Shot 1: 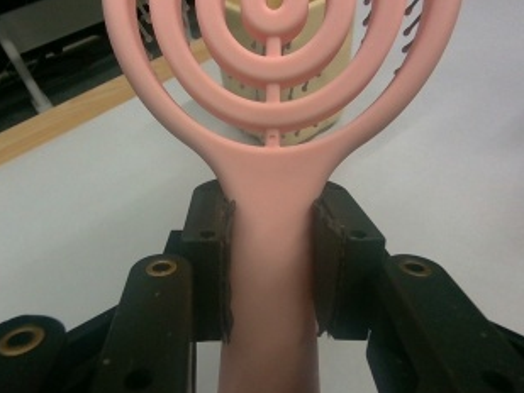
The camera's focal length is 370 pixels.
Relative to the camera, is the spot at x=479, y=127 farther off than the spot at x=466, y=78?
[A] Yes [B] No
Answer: B
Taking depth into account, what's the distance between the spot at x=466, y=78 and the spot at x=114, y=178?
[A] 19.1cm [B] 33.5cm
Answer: B
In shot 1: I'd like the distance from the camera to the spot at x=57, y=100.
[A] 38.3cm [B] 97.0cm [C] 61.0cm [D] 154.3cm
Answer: D
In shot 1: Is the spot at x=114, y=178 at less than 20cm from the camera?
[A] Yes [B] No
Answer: B
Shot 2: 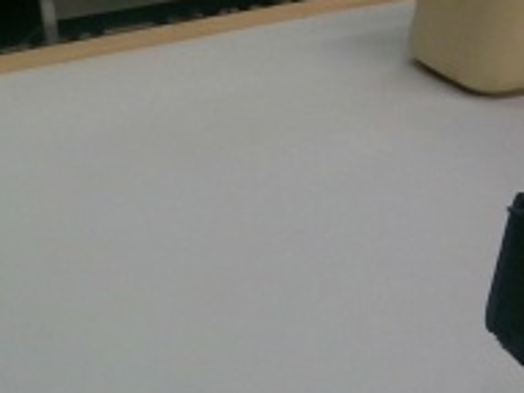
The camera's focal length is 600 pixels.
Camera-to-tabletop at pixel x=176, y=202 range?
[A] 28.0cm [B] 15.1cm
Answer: A
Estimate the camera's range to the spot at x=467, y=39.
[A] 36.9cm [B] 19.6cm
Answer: A
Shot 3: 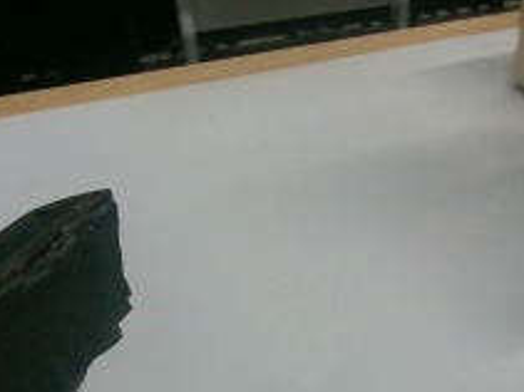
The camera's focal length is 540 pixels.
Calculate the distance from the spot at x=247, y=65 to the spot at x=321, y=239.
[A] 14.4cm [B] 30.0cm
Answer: B
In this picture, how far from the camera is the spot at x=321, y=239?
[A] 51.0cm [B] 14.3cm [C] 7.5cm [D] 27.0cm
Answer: D
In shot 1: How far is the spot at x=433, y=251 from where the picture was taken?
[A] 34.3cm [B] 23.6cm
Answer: B
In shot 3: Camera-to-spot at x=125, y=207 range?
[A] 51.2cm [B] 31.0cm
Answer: B
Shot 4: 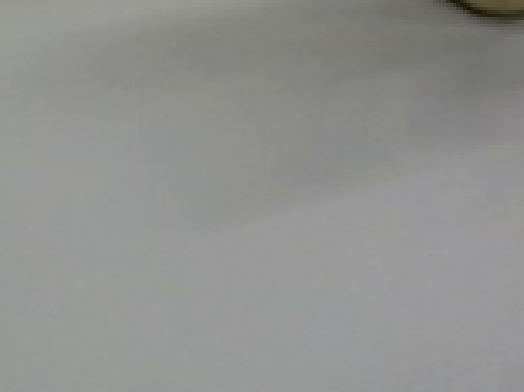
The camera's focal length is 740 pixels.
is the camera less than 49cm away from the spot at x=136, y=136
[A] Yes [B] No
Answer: A
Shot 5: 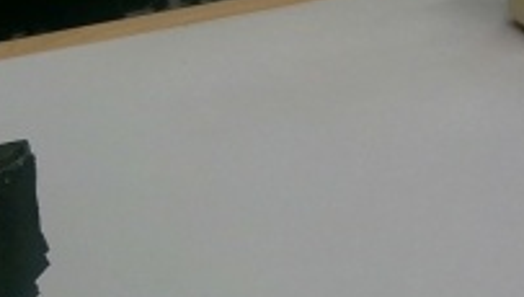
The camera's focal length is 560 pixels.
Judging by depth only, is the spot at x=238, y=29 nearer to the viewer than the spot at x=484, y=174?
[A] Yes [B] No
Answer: B
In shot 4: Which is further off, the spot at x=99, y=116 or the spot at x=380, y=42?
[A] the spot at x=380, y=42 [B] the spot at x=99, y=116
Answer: A
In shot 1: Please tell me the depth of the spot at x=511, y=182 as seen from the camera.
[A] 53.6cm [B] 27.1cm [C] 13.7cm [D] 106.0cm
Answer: B
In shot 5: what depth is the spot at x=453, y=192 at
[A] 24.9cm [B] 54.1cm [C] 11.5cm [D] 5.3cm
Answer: A
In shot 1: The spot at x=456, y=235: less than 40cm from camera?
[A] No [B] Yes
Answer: B
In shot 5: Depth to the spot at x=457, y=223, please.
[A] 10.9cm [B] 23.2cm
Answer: B
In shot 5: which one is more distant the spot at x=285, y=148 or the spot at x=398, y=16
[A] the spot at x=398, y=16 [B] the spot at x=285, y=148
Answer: A
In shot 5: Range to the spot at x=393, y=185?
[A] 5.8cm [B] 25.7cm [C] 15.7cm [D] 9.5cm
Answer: B
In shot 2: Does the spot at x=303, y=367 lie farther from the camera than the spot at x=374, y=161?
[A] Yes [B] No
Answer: B
